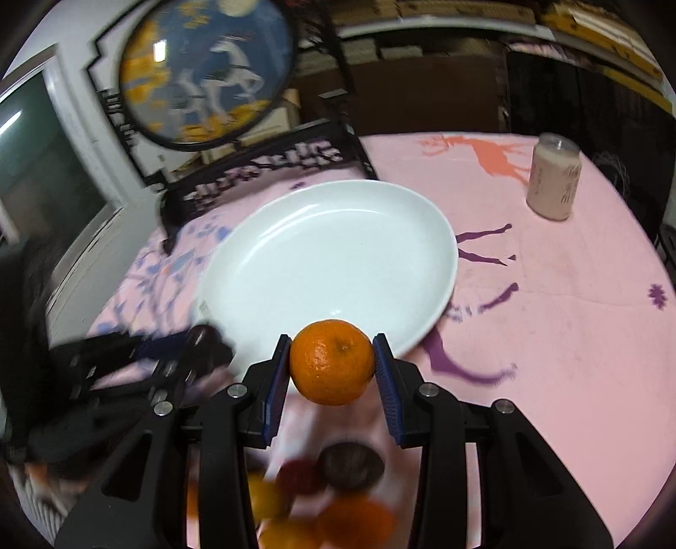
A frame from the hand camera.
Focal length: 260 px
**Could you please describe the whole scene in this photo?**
A black two-fingered gripper holds a round orange fruit in front of a white plate on a table with a pink, animal-patterned covering. More fruit can be seen blurred in the foreground, and another dark mechanical arm or gripper is at the left. Behind the plate are a decorative round picture in a dark ornate frame and a small jar-like container.

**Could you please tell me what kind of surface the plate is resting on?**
It is resting on a table with a pink covering decorated with animal figures.

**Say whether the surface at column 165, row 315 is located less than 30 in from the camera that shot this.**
Yes.

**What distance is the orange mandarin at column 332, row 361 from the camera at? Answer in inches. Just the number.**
4.3

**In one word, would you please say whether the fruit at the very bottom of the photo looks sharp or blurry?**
Blurry

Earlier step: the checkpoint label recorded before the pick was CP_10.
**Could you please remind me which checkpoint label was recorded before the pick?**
It was CP_10.

